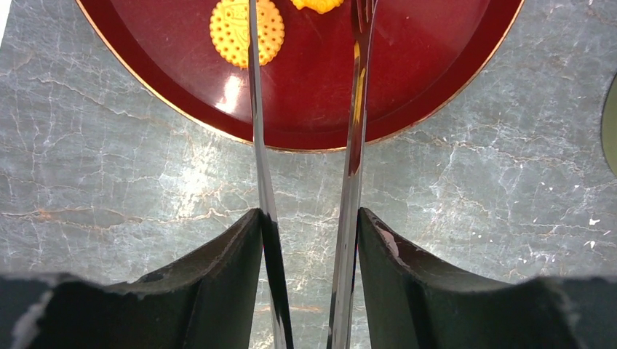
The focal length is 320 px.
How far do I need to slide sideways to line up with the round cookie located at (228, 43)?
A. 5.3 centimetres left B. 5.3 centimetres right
A. 5.3 centimetres left
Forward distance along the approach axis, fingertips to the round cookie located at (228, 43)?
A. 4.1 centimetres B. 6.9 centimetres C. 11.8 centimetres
C. 11.8 centimetres
